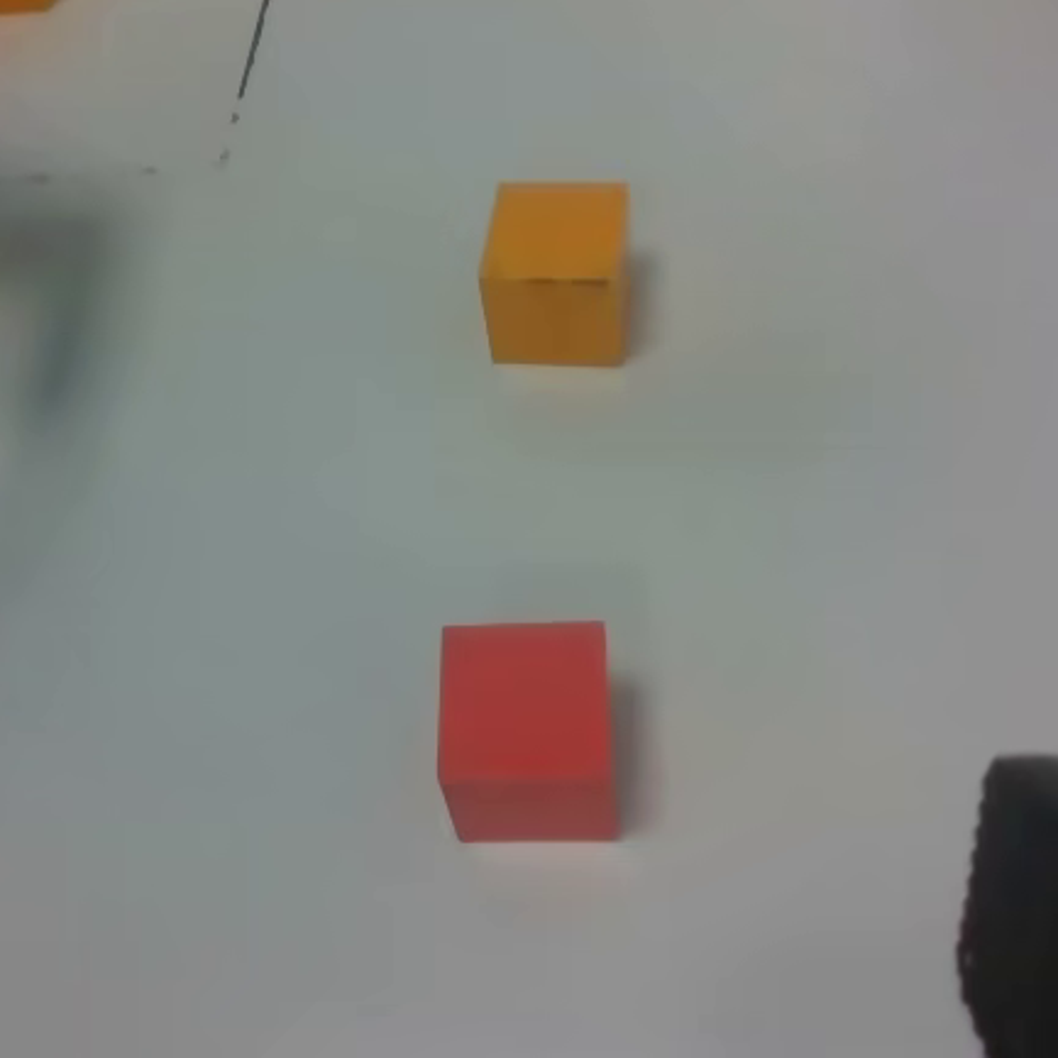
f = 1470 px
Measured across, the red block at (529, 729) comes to 4 centimetres.
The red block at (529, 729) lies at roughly 35 centimetres from the camera.
